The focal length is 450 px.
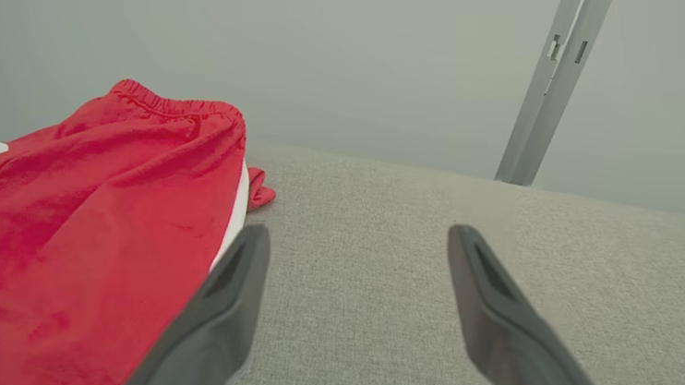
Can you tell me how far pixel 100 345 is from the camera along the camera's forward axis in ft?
0.600

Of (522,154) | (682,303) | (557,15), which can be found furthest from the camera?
(522,154)

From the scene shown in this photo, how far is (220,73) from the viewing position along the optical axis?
0.756 m

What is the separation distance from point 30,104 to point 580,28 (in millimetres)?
933

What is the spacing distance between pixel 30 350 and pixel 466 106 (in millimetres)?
717

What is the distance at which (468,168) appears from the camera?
0.821 metres

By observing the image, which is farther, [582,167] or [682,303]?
[582,167]

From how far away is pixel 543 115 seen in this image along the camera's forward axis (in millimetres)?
778

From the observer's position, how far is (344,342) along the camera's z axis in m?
0.259

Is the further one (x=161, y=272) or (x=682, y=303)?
(x=682, y=303)

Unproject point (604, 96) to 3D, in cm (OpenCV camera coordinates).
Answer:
(43.6, -16.0, 75.7)

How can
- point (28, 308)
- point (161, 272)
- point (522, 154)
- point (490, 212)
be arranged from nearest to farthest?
point (28, 308), point (161, 272), point (490, 212), point (522, 154)

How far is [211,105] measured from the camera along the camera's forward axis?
1.173 ft

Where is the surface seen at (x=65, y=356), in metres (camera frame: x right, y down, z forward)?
(-0.112, 0.066, 0.174)

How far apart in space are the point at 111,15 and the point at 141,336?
683 millimetres

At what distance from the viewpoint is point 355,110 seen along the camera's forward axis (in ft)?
2.557

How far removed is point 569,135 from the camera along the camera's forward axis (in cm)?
79.2

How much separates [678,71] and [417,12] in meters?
0.440

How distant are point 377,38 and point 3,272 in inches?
24.35

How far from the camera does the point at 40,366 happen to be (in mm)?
170

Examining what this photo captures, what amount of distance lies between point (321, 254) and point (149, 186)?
12.6 centimetres

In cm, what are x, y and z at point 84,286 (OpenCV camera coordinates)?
(-12.2, 4.5, 20.7)

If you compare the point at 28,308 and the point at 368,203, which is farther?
the point at 368,203
